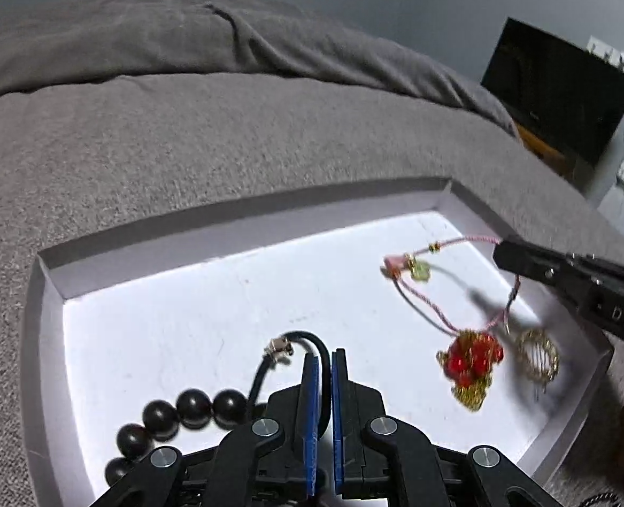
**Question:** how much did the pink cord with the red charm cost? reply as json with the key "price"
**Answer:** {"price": "can't tell from the photo"}

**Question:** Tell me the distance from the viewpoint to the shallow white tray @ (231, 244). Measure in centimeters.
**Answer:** 18.2

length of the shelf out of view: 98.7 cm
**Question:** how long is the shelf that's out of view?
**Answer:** 98.7 cm long

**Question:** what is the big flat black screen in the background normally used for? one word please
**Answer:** viewing

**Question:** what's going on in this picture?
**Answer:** black robot grippers are reaching into a shallow box holding a few accessories, set on a grey fabric surface with a dark screen in the background.

